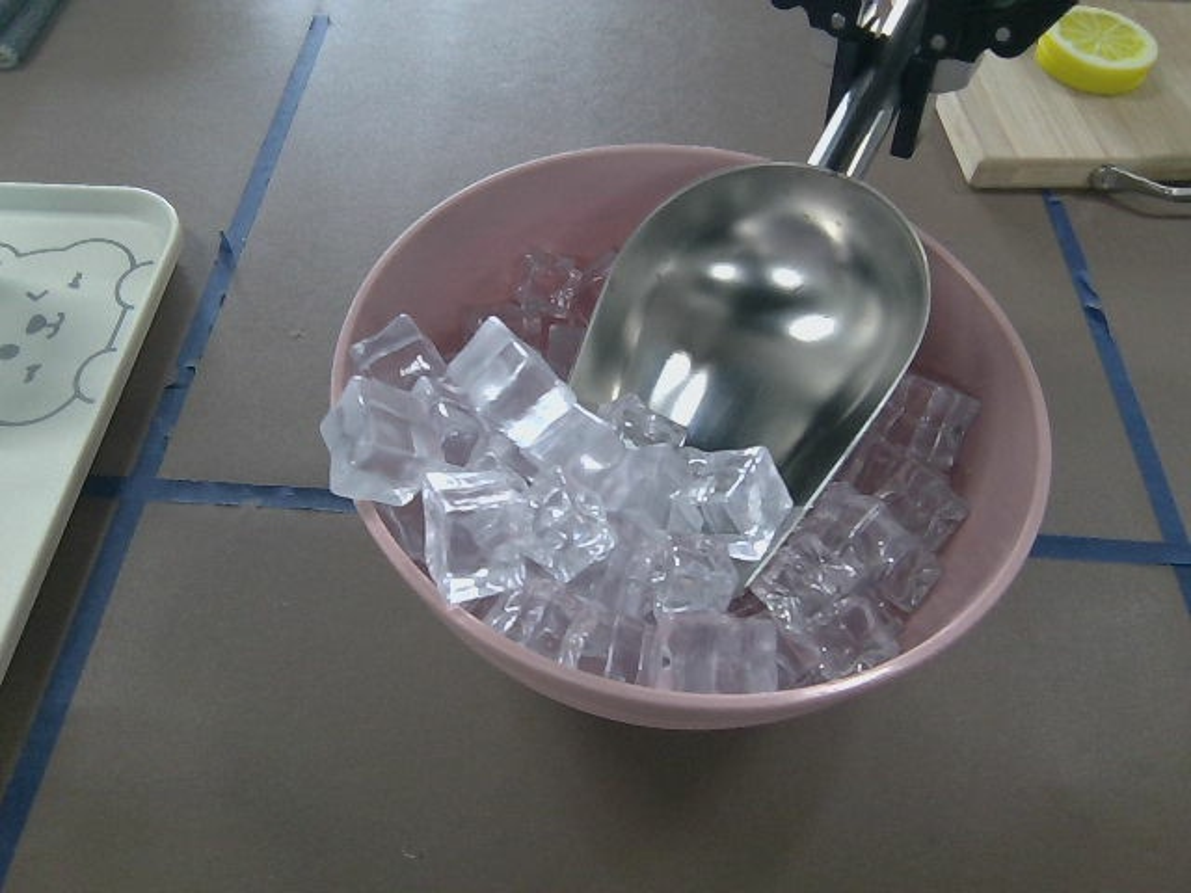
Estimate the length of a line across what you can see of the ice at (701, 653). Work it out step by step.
Real span ≈ 3.6 cm
Edges: (642, 653), (775, 653)
Span in pixels = 775 − 642 = 133 px
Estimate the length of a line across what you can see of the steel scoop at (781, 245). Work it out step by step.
Real span ≈ 8.1 cm
Edges: (690, 186), (922, 336)
Span in pixels = √((922 − 690)² + (336 − 186)²) = 276 px
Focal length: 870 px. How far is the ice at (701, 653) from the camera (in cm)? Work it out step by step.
Depth = focal length × real span / span in pixels = 870 × 3.6 / 133 = 23.5 cm
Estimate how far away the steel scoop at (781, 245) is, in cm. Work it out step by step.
Depth = focal length × real span / span in pixels = 870 × 8.1 / 276 = 25.5 cm
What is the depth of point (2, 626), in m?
0.286
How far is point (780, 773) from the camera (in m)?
0.281
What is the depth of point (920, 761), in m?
0.285
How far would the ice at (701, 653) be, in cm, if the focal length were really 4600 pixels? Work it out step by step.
Depth = focal length × real span / span in pixels = 4600 × 3.6 / 133 = 124.5 cm
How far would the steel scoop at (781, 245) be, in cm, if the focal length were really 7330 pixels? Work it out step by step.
Depth = focal length × real span / span in pixels = 7330 × 8.1 / 276 = 215.1 cm
